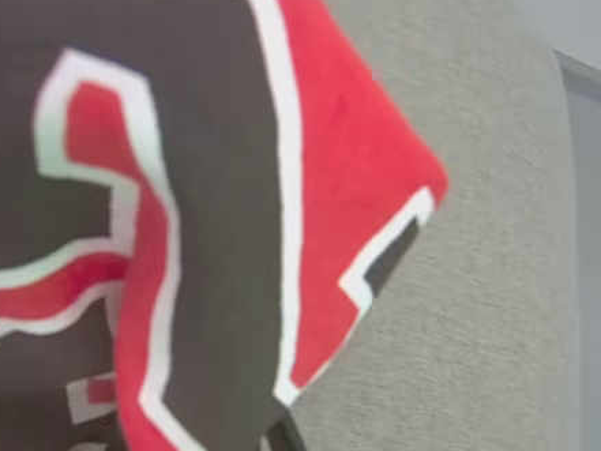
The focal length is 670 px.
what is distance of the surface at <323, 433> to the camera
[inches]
9.7 inches

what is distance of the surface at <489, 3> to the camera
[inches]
14.7 inches

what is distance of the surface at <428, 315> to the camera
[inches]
11.1 inches

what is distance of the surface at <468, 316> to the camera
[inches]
11.4 inches

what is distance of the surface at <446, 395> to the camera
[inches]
11.0 inches

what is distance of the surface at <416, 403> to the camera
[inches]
10.7 inches

